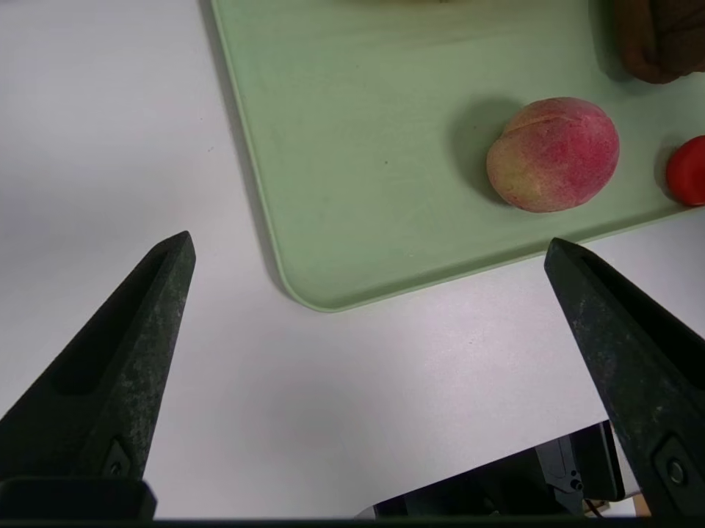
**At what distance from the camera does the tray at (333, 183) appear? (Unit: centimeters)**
31.1

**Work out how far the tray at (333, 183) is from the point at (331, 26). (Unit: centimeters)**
10.3

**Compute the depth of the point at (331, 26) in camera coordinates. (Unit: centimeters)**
30.8

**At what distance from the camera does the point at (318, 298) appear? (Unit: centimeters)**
31.2

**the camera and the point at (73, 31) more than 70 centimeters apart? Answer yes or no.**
no

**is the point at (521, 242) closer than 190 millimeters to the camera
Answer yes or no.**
no

